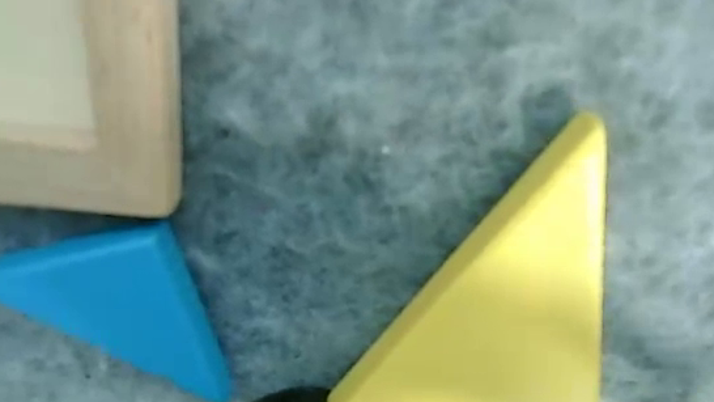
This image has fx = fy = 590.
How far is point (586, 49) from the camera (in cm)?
8.4
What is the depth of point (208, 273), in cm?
10.0
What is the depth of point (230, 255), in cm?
9.9
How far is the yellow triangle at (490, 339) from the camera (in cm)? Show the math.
Physical size ≈ 3.6 cm
Opposite edges: (381, 336), (598, 342)
Size in the image = sqrt((598 - 381)^2 + (342 - 336)^2) = 217 px
Depth = focal length * physical size / size in the image = 590 * 3.6 / 217 = 9.8 cm
